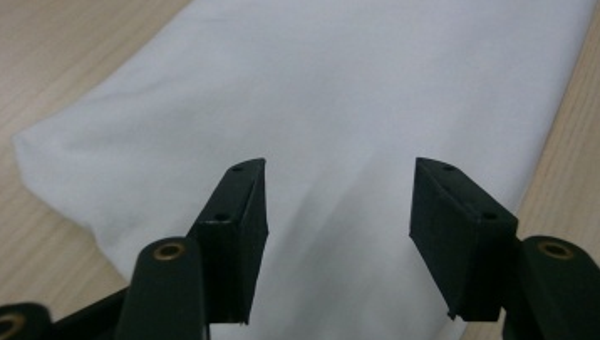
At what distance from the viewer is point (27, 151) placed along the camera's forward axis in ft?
0.548

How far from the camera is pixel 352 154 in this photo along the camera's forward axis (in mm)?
150

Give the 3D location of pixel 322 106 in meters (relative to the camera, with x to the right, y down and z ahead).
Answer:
(0.010, -0.029, 0.162)

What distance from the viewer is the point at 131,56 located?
0.193m

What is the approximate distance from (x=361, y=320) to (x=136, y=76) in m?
0.151

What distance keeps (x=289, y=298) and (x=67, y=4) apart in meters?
0.218

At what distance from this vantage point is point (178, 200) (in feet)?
0.487

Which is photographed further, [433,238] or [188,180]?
[188,180]

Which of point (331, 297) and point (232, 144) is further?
point (232, 144)

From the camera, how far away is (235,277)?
75 mm

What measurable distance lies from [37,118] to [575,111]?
0.808 ft

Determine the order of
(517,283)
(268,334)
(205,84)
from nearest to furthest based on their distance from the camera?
(517,283)
(268,334)
(205,84)

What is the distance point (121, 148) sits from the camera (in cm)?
16.3

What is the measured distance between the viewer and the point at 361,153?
150 millimetres

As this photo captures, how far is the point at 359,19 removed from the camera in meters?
0.186

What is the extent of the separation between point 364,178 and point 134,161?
0.098m

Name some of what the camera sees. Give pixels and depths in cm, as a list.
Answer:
- cloth (376, 61): 17.1 cm

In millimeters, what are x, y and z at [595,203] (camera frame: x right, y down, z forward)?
(110, 12, 131)
